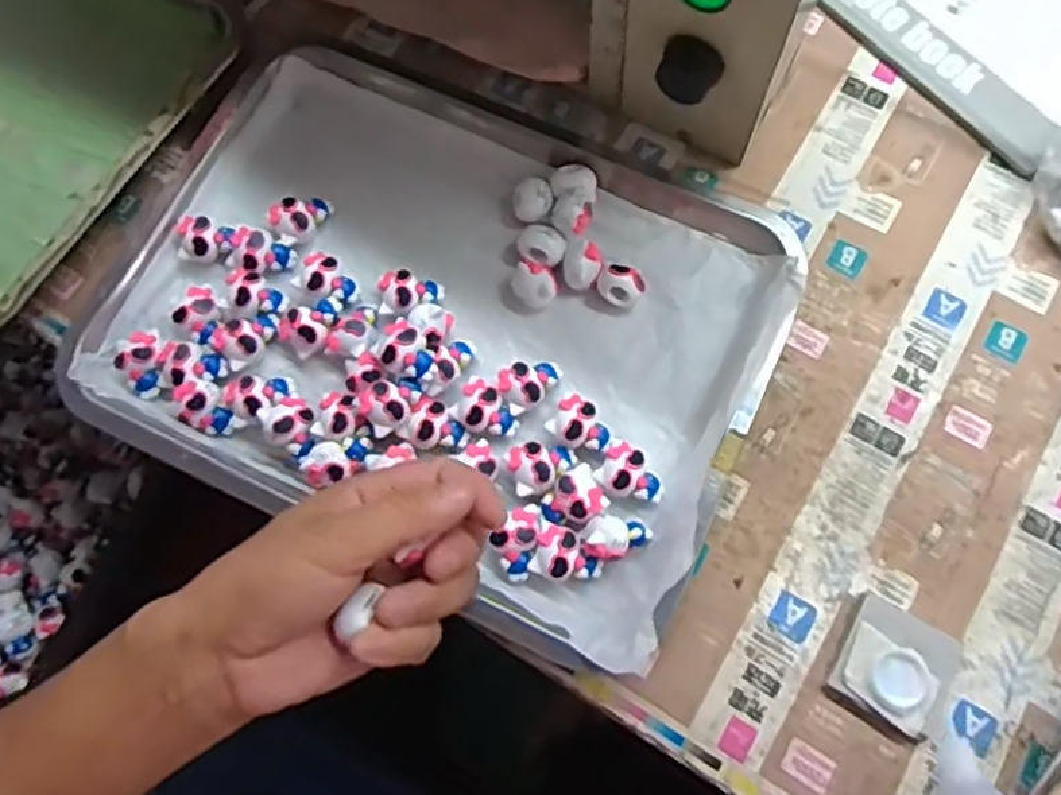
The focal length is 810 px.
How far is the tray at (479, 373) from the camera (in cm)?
44.2
